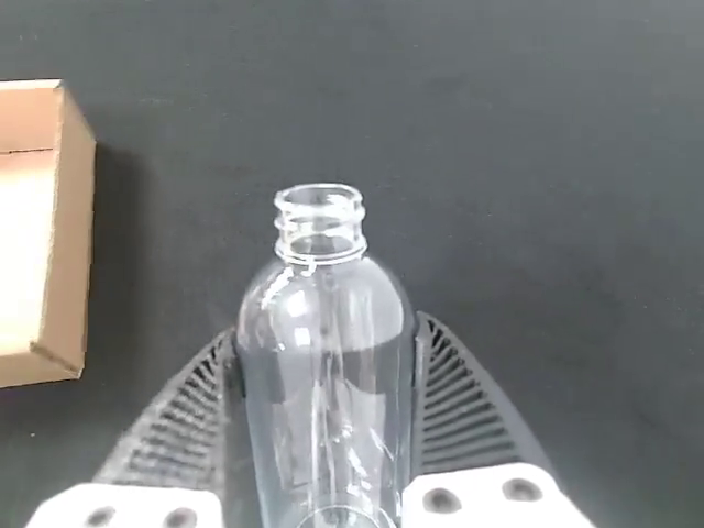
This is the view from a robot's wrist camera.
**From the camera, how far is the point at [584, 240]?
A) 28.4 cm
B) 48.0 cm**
A) 28.4 cm

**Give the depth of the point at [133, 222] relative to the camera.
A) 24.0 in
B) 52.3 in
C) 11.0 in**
C) 11.0 in

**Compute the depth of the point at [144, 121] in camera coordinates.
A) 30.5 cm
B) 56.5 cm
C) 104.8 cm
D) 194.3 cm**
A) 30.5 cm

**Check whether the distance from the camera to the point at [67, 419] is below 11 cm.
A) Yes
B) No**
B) No

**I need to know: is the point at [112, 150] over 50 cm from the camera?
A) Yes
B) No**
B) No

